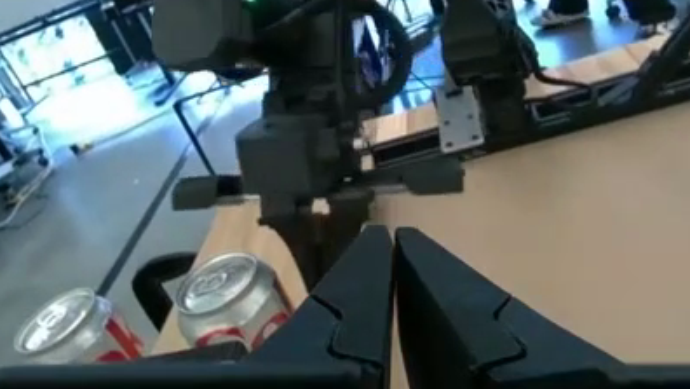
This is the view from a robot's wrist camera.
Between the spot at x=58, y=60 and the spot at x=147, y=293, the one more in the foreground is the spot at x=147, y=293.
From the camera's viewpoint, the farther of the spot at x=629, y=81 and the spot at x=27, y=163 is the spot at x=27, y=163.
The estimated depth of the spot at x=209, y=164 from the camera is 9.4 ft.
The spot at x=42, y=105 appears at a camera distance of 13.2 ft.
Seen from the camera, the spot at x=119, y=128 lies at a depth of 12.6 ft.
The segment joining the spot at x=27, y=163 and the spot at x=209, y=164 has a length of 5.1 ft.
